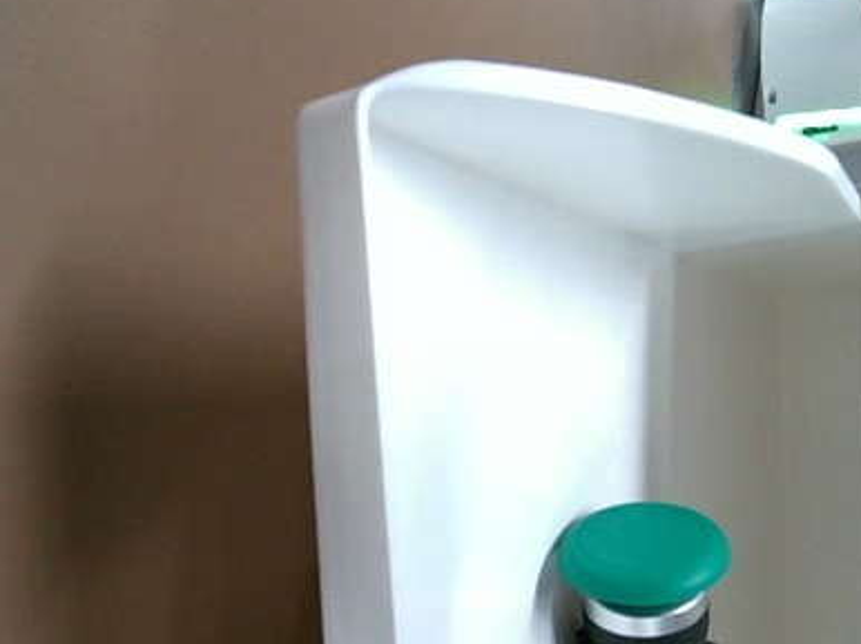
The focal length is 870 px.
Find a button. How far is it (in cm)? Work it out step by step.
Location: (643, 564)
Endpoints: (556, 560), (730, 560)
Apparent span = 730 − 556 = 174 px
True span ≈ 4.0 cm
Depth = focal length × true span / apparent span = 870 × 4.0 / 174 = 20.0 cm
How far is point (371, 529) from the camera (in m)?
0.131
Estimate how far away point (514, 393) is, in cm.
20.0
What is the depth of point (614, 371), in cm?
23.5
